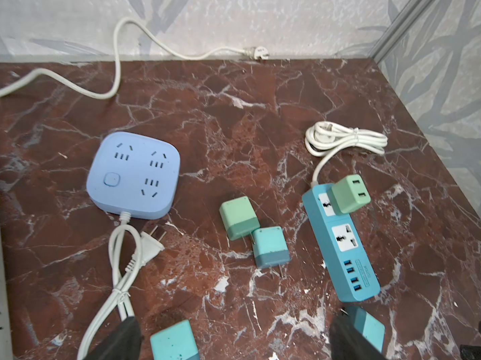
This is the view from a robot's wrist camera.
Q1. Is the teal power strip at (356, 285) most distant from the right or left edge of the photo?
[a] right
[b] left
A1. b

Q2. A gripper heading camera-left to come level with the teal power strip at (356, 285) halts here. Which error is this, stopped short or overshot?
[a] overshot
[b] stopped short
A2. a

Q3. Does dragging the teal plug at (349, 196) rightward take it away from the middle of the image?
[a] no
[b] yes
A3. b

